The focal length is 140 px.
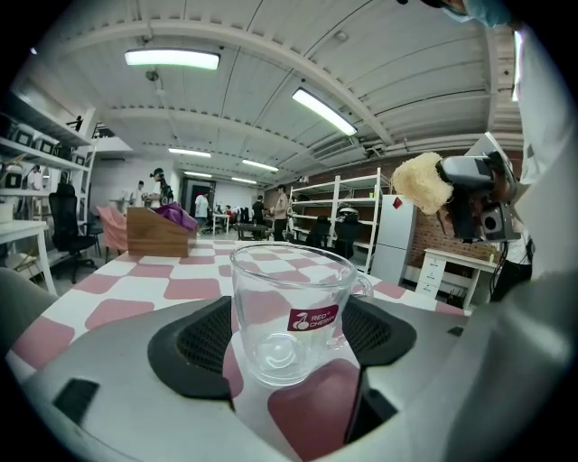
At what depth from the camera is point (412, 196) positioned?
0.092 meters

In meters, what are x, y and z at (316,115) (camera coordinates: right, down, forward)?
(0.503, -2.219, 2.116)

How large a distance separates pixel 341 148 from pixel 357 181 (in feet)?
2.805

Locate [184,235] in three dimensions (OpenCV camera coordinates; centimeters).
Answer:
(-25.8, 1.2, 28.5)

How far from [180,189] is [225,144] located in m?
3.461

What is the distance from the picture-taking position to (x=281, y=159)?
439.4 centimetres

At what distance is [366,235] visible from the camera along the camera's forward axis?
273.8 cm

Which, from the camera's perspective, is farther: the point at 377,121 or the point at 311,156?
the point at 311,156

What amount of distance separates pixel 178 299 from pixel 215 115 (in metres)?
3.572

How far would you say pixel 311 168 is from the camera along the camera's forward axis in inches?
186.43

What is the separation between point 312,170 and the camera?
4785 mm

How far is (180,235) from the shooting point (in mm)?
278

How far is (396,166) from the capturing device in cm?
225.9

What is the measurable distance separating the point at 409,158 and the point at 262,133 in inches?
128.42

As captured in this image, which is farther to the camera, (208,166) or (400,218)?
(208,166)

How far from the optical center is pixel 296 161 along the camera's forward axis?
172.25 inches

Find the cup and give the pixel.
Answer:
(293, 311)

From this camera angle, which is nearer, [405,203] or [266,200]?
[405,203]
